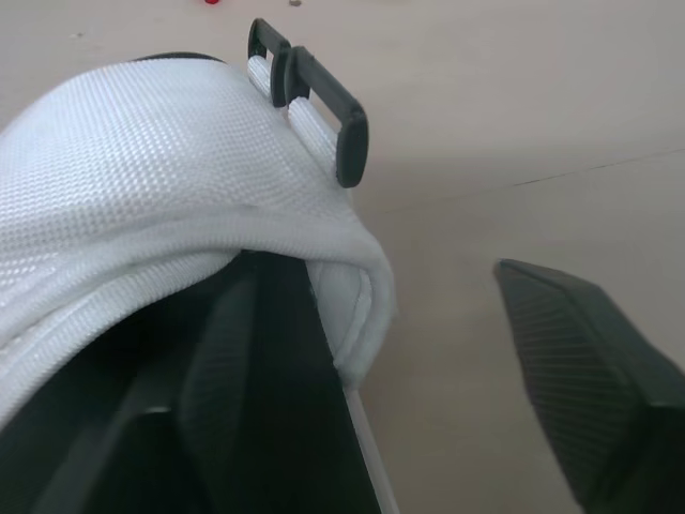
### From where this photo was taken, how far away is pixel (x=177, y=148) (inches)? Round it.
Estimated at 3 in.

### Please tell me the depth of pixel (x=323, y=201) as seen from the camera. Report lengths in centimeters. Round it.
Roughly 9 cm.

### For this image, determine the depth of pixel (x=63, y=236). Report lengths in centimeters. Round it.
7 cm.

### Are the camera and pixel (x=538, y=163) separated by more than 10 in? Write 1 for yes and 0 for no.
0

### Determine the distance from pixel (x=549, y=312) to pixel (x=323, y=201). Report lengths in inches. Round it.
About 2 in, straight-line.

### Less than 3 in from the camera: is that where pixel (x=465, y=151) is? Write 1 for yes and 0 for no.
0

